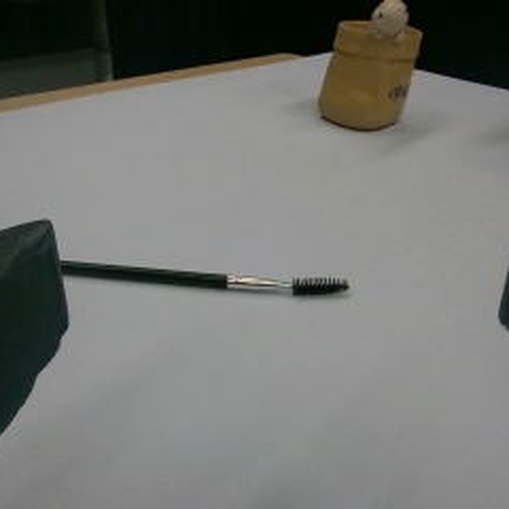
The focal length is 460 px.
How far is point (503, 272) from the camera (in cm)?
23.7
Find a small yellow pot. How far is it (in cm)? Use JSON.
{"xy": [363, 92], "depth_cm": 38.5}
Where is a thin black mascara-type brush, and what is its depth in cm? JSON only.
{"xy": [308, 287], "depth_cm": 21.0}
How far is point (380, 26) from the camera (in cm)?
35.1
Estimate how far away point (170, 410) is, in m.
0.15
